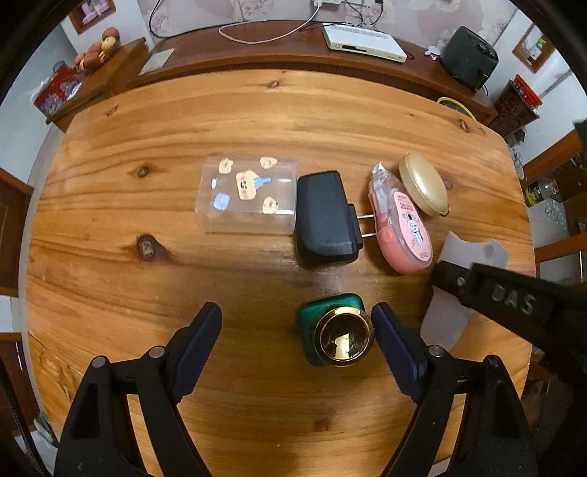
Quick one: depth of the spot at pixel x=233, y=370 (m)? Roughly is fine. Number only. 0.13
Which object has the greater depth, the black plug adapter at x=325, y=218 or the gold cap at x=339, y=334? black plug adapter
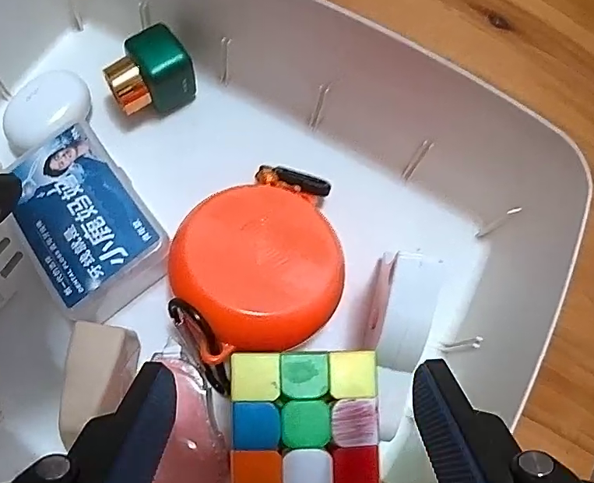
Quick one: depth of the colour cube at x=305, y=424 (m)? Roughly is fine. Number only. 0.16
Which object has the greater depth, the spot at pixel x=285, y=150 or the pink tape dispenser at x=184, y=456? spot at pixel x=285, y=150
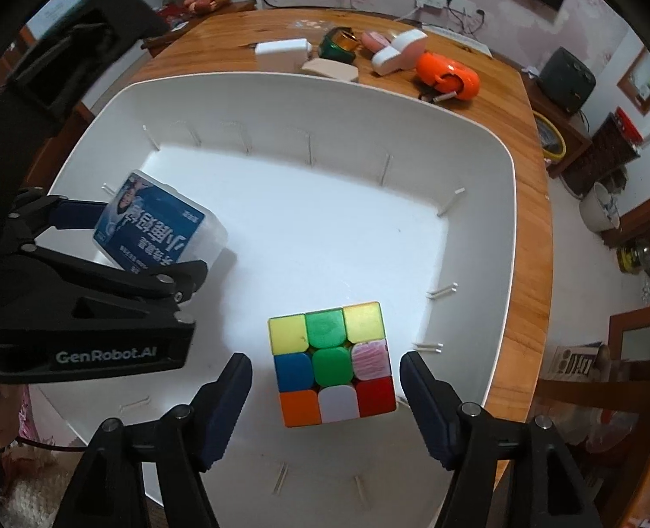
Quick one: depth of the bin at x=473, y=133 (m)? Roughly is fine. Number only. 0.13
Which object has the greater depth, the spot at pixel x=327, y=282 or the spot at pixel x=162, y=425? spot at pixel x=327, y=282
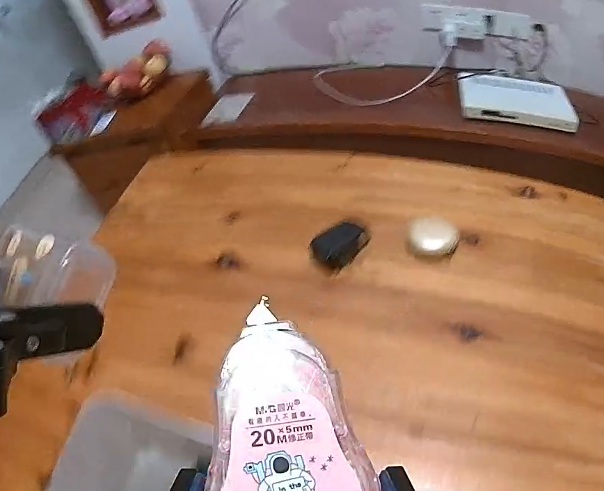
Quick one: depth of the pink tape dispenser at x=290, y=475 (m)? Roughly is fine. Number only. 0.09
Which object has the greater depth, the table at x=426, y=306 or the spot at pixel x=238, y=198? spot at pixel x=238, y=198
